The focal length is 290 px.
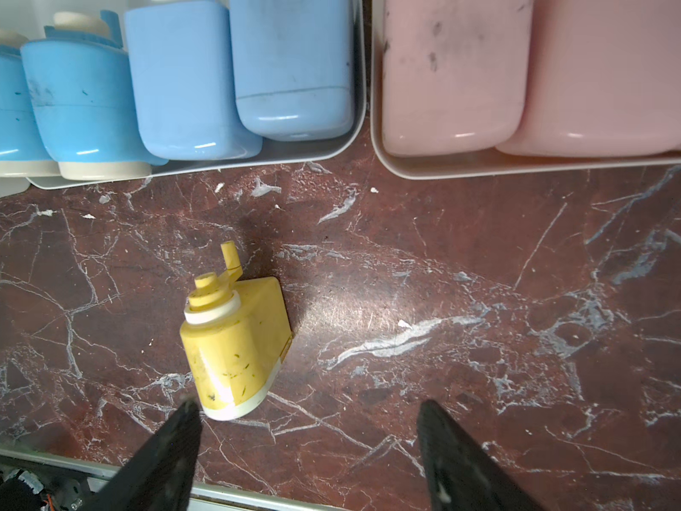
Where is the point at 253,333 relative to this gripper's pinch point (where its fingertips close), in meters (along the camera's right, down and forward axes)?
(-0.046, -0.002, 0.087)

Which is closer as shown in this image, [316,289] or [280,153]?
[280,153]

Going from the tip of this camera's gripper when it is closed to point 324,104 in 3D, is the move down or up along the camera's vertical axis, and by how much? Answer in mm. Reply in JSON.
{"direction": "up", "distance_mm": 111}

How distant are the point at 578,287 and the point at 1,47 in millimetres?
386

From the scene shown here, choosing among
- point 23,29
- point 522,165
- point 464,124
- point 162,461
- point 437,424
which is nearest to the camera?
point 162,461

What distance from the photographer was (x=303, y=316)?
9.66 inches

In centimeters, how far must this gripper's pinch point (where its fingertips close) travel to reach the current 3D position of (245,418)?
23.4

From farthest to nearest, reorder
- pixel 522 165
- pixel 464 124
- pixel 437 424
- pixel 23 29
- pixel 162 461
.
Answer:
pixel 23 29
pixel 522 165
pixel 464 124
pixel 437 424
pixel 162 461

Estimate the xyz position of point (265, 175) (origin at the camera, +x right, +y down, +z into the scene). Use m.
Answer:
(-0.059, -0.058, 0.217)

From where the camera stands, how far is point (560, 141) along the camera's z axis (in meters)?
0.12

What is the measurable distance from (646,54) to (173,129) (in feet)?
0.62

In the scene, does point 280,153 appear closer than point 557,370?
Yes

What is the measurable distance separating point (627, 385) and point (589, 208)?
0.404ft

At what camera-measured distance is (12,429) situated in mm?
352

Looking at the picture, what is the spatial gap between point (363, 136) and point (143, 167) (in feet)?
0.48

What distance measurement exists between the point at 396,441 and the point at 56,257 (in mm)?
376

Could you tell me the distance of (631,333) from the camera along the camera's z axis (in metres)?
0.22

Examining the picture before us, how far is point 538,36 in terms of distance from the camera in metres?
0.12

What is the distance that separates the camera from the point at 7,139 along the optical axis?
14.7 cm

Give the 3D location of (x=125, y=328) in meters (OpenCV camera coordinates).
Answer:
(-0.225, 0.071, 0.276)

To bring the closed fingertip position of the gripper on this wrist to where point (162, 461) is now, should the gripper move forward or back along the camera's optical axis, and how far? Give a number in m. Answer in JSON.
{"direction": "back", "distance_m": 0.028}

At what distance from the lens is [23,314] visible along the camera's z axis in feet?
0.96

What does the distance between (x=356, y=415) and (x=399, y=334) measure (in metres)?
0.09

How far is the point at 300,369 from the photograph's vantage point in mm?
260

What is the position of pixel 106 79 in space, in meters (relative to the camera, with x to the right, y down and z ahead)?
(-0.123, -0.086, 0.135)

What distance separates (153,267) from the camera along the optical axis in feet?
0.83

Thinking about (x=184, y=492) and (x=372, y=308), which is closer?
(x=184, y=492)
